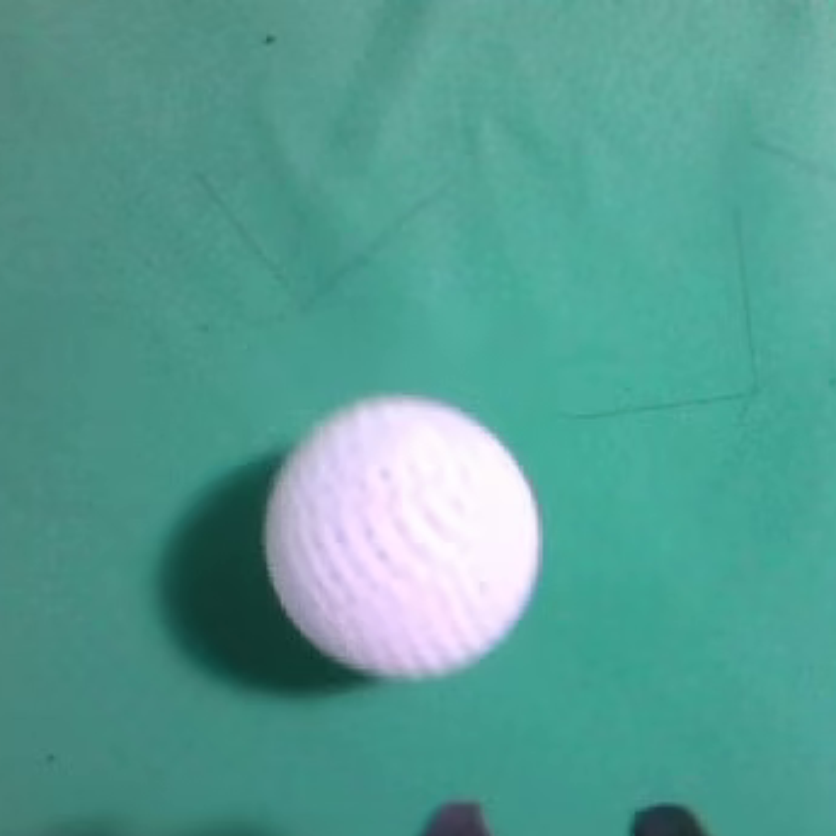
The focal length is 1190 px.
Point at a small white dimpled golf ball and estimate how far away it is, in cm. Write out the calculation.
Position in the image: (403, 519)
Endpoints: (402, 398), (402, 677)
Size in pixels = 677 - 398 = 279 px
Physical size ≈ 3.8 cm
Depth = focal length · physical size / size in pixels = 1190 · 3.8 / 279 = 16.2 cm
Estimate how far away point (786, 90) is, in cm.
19.0
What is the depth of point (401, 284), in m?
0.20
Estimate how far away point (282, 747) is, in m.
0.20
